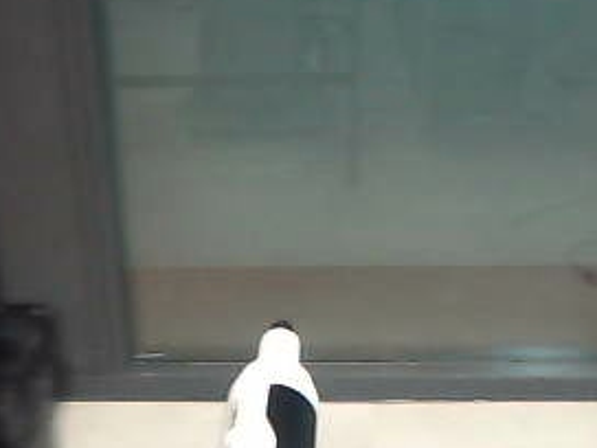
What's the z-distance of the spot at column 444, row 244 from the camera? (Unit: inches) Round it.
73 inches
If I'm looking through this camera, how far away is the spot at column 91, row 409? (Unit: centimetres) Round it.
188 centimetres
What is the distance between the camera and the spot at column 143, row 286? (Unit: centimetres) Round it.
192 centimetres
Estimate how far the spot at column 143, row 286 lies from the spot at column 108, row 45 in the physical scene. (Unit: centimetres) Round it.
46 centimetres
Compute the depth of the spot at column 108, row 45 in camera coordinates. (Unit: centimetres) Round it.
177 centimetres
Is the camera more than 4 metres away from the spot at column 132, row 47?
no
